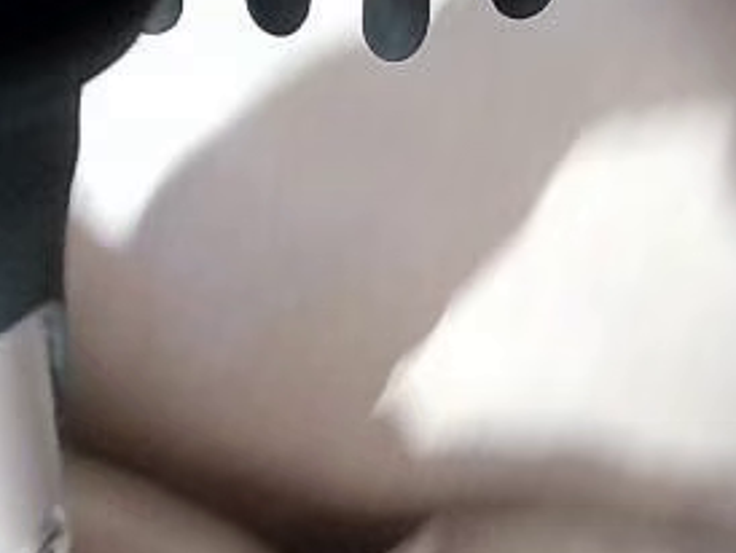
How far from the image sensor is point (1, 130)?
64 mm

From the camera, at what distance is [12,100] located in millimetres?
63

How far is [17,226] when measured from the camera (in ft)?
0.237

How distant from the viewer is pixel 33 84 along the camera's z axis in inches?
2.52
